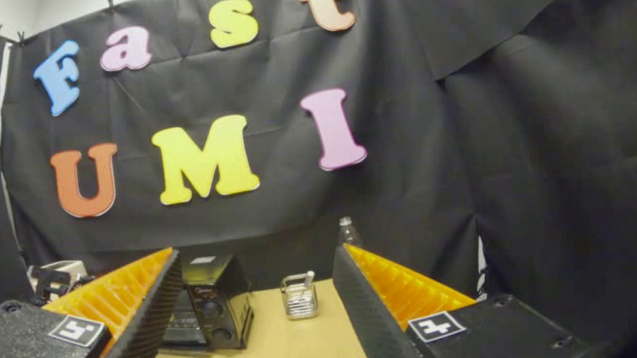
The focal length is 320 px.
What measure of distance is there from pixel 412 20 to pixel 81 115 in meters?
1.489

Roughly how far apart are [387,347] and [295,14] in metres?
1.340

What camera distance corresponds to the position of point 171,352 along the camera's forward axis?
50.3cm

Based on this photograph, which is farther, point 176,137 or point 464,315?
point 176,137

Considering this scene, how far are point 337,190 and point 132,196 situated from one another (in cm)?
73.3

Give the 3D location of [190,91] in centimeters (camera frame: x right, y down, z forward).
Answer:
(-48.5, -37.3, 106.4)

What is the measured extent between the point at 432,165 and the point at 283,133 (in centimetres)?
54.5

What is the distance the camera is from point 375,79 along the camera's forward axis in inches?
43.50

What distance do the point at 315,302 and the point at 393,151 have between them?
0.644m

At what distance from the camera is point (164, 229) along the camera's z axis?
38.61 inches

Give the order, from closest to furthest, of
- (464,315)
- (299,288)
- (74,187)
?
(464,315)
(299,288)
(74,187)

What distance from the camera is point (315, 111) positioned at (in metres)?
1.066

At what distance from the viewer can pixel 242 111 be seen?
1.074m

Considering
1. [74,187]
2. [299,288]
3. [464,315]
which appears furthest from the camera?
[74,187]

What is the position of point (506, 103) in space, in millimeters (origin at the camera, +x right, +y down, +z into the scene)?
(582, -220, 791)

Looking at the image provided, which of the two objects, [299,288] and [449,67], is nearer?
[299,288]

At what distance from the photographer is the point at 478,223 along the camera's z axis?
3.316 feet

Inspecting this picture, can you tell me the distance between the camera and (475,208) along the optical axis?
1.020m

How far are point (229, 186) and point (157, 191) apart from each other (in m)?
0.270

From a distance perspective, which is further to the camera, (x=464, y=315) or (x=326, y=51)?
(x=326, y=51)

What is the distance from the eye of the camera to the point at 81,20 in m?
1.012

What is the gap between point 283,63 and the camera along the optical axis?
1094 mm

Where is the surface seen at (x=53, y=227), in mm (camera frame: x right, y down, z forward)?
(-1029, 283, 900)
